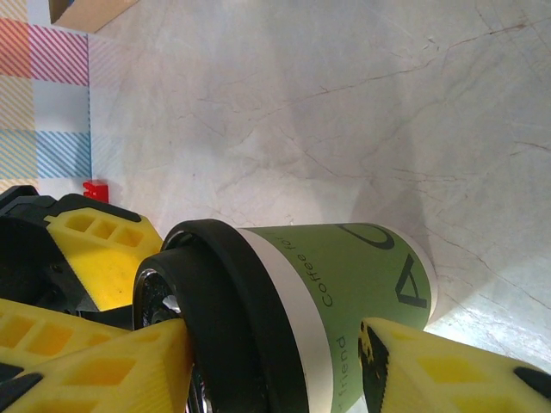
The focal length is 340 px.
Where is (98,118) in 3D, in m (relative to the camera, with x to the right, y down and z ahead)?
(-0.285, -0.147, 0.553)

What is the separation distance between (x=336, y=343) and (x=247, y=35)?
0.231 metres

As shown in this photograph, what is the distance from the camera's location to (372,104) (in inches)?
7.09

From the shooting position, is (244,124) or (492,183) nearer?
(492,183)

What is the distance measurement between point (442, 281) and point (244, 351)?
0.117 metres

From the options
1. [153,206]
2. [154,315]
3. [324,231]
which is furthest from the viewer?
[153,206]

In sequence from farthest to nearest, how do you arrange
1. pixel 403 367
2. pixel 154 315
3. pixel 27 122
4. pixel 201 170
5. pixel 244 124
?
pixel 27 122 → pixel 201 170 → pixel 244 124 → pixel 154 315 → pixel 403 367

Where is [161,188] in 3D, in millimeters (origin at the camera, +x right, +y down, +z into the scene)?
(-128, -22, 392)

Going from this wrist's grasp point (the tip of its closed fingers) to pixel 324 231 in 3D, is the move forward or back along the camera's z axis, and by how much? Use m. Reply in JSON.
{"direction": "forward", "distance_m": 0.043}

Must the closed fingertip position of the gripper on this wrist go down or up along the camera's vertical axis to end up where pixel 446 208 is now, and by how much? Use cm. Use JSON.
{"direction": "up", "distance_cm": 3.5}

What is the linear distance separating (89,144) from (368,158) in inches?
25.20

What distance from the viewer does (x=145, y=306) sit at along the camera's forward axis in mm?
118

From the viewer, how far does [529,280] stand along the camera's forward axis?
5.30 inches

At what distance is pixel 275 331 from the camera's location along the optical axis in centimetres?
8.7

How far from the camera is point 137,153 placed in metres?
0.438

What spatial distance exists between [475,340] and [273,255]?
0.113m

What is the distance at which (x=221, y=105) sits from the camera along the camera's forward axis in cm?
28.6

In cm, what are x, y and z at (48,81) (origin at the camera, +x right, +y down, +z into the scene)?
(-39.6, -22.5, 59.5)

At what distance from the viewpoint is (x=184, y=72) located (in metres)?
0.328

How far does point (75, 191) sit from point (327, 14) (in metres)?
0.639

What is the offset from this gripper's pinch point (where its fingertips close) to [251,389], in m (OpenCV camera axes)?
(-0.006, 0.010, -0.010)

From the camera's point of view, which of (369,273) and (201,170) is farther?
(201,170)

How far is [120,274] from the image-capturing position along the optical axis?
6.15 inches

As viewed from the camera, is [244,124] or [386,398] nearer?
[386,398]

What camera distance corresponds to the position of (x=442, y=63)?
15.2cm

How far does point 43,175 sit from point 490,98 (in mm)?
710

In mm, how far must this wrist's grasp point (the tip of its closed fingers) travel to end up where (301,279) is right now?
18
